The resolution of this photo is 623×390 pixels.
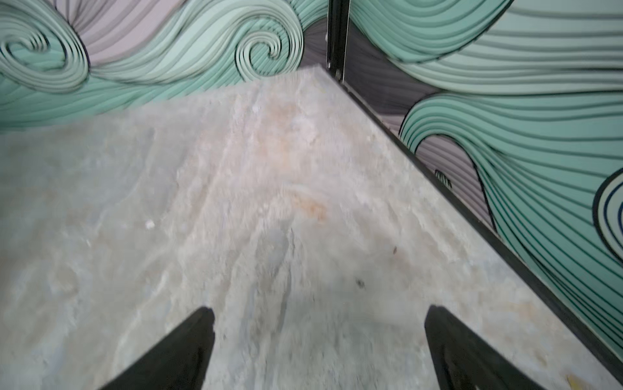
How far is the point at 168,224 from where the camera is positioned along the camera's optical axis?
0.761ft

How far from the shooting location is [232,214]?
239mm

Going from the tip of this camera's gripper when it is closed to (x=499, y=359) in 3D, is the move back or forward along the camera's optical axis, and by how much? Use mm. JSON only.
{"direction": "back", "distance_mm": 30}

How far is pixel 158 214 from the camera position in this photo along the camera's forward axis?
0.24 m

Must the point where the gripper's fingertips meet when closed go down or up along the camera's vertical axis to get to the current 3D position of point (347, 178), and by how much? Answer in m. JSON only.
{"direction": "up", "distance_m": 0.067}

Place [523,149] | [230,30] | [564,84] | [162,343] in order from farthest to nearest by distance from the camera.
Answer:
[230,30] → [523,149] → [564,84] → [162,343]

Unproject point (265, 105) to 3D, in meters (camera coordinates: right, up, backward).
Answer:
(-0.081, 0.137, -0.367)

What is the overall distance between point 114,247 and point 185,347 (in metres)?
0.21

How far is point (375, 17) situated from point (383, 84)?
94 millimetres

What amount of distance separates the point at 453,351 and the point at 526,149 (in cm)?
21.8

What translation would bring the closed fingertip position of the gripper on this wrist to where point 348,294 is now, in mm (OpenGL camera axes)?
(30, -32, -97)

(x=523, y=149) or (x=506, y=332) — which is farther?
(x=523, y=149)

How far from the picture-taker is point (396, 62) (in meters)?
0.33

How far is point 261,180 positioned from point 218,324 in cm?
14.5

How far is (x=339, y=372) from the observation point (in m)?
0.16

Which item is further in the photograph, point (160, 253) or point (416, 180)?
point (416, 180)

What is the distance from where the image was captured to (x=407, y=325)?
7.04 inches

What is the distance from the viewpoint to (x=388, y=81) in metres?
0.35

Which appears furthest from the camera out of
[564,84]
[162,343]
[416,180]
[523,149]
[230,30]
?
[230,30]

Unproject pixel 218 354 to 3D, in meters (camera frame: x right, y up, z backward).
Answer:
(-0.073, -0.114, -0.166)

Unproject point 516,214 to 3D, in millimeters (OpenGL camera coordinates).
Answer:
(219, -22, -236)

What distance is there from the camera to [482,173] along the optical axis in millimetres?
256

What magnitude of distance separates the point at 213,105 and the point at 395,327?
1.262ft

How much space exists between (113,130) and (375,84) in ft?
1.39

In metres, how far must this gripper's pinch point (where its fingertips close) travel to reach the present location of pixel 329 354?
0.10

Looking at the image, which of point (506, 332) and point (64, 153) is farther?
point (64, 153)

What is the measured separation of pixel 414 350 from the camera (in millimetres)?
169
